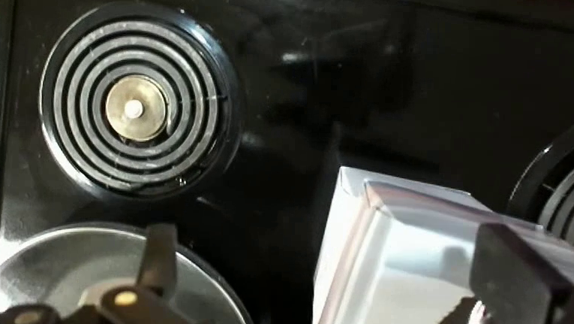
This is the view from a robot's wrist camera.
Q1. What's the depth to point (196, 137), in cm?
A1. 47.9

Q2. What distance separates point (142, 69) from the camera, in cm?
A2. 46.9

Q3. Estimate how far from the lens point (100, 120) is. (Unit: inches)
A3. 18.8

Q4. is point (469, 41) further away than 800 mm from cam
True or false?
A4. false

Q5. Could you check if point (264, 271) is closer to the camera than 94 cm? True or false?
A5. true

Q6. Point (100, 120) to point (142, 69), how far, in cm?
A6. 6.0

